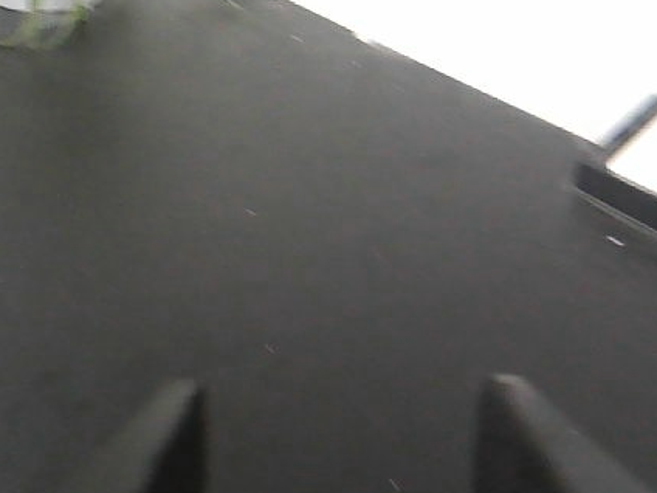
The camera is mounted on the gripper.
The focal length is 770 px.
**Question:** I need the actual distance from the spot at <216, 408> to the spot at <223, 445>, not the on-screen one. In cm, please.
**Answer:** 2.6

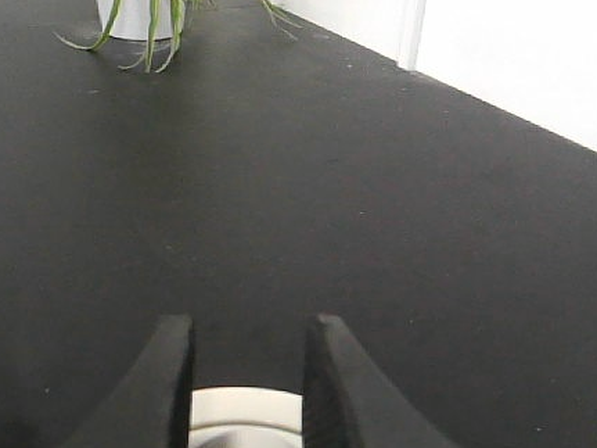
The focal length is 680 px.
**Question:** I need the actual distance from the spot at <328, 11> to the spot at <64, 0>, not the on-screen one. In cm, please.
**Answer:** 52.5

